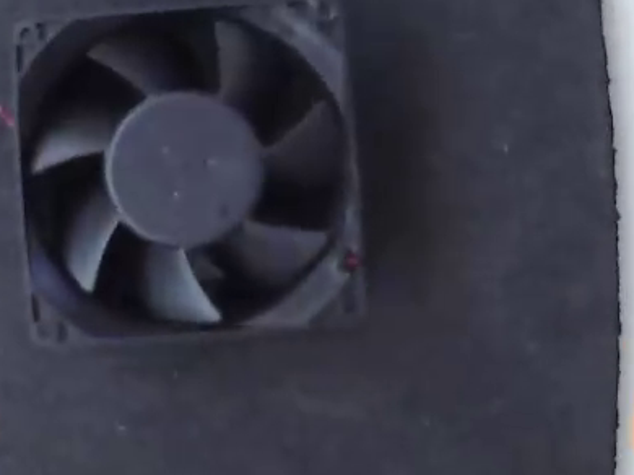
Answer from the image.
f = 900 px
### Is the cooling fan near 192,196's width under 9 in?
Yes

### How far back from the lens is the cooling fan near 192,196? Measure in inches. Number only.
9.5

